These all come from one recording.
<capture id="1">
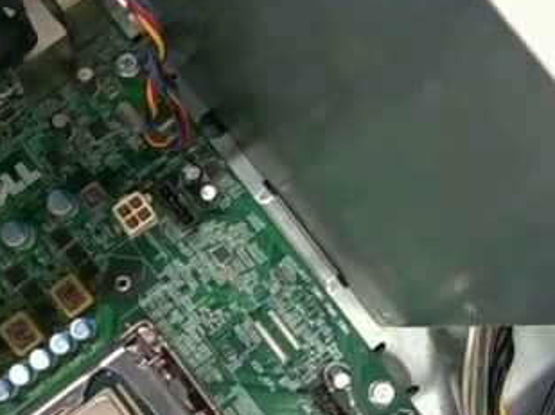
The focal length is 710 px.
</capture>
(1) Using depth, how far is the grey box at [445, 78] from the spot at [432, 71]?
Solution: 0.3 centimeters
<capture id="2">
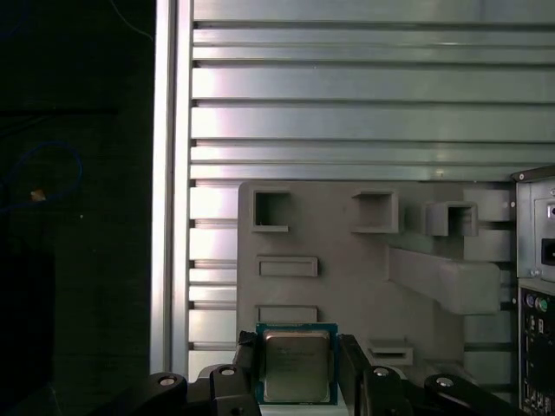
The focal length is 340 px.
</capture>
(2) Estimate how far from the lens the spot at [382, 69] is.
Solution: 34.1 centimeters
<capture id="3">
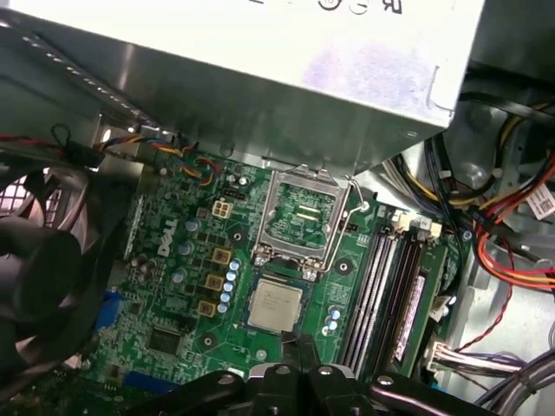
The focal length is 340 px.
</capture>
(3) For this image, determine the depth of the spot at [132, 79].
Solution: 13.4 centimeters
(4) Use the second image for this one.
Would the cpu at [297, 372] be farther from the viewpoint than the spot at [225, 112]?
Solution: No
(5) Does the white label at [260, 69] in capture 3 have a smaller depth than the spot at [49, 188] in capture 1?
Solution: Yes
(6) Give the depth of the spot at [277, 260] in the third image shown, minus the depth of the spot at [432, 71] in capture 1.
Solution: 11.9 centimeters
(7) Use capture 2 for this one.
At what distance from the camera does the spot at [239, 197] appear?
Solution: 33.5 centimeters
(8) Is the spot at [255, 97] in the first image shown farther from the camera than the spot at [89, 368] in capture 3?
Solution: No
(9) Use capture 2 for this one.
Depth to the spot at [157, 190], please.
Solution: 33.7 centimeters
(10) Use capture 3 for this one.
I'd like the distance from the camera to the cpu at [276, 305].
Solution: 22.8 centimeters
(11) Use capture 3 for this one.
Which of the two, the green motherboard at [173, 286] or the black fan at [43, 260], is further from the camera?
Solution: The green motherboard
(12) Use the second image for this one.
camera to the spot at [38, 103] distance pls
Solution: 120.7 centimeters
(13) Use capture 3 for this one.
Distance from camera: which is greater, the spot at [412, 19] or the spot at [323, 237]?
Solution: The spot at [323, 237]
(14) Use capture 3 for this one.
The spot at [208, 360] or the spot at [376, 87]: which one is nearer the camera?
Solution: The spot at [376, 87]
